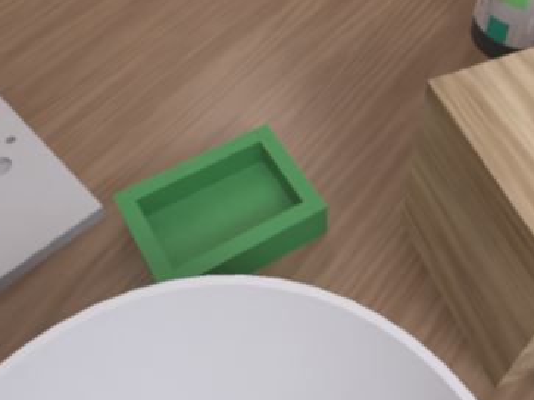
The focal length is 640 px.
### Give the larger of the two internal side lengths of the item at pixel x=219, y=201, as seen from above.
67 millimetres.

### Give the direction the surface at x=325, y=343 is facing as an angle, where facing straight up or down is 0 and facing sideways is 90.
67 deg.

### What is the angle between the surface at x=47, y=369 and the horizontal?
71 deg.

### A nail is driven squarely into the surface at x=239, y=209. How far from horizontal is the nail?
90 deg.

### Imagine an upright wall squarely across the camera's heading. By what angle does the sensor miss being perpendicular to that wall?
33 deg.

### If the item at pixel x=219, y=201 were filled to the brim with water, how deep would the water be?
17 millimetres.

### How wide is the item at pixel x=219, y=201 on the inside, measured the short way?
43 millimetres.

